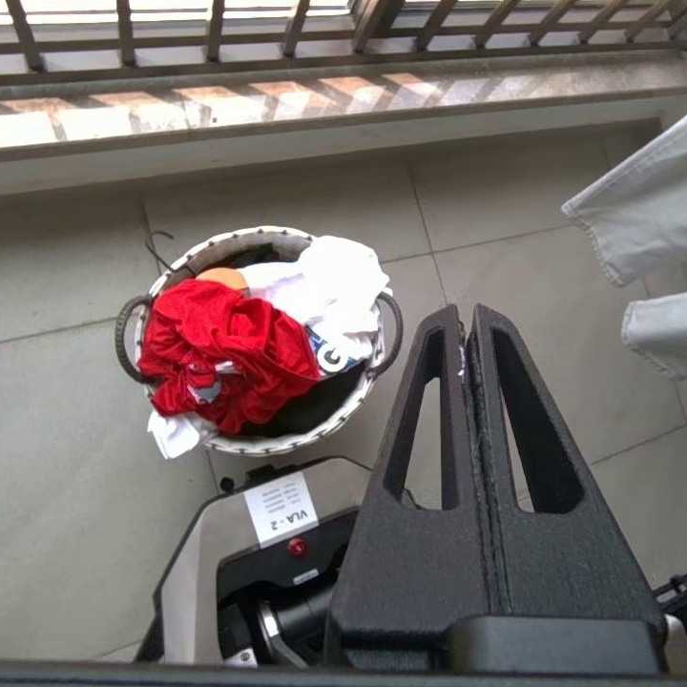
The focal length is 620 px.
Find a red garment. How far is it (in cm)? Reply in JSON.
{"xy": [211, 325], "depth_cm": 87.0}
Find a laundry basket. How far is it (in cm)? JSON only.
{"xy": [282, 239], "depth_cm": 103.7}
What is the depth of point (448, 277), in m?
1.534
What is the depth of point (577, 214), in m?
1.124
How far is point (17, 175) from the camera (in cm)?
105.0
